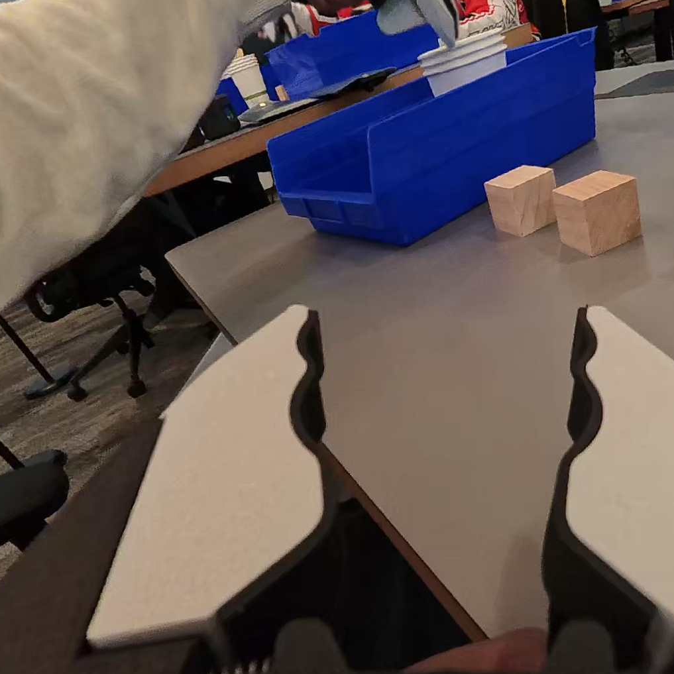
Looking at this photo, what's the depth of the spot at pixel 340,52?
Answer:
Its depth is about 98.3 cm.
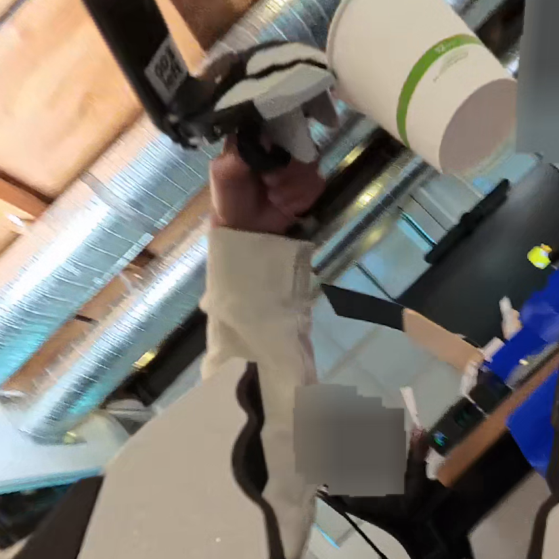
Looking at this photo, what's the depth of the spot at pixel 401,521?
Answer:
Its depth is about 216.5 cm.
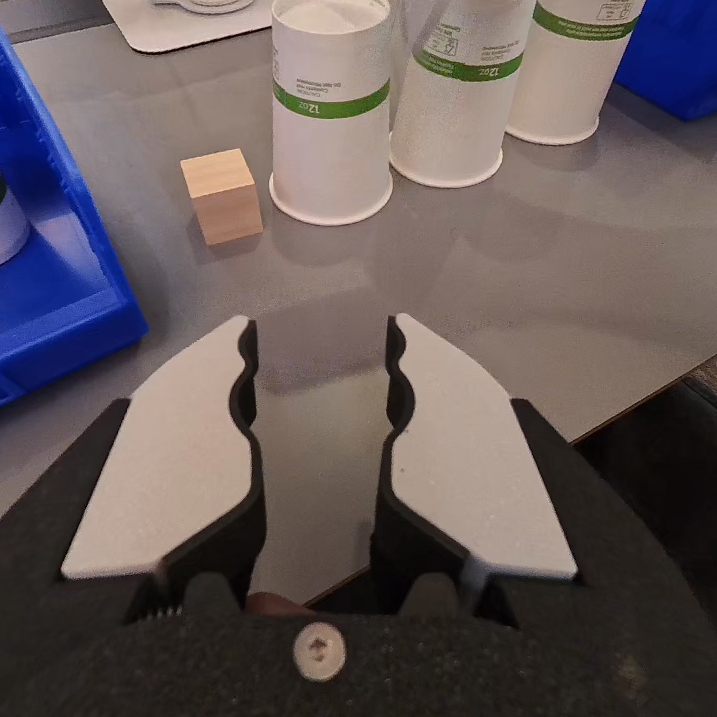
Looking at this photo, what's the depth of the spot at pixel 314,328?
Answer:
Its depth is about 24.9 cm.
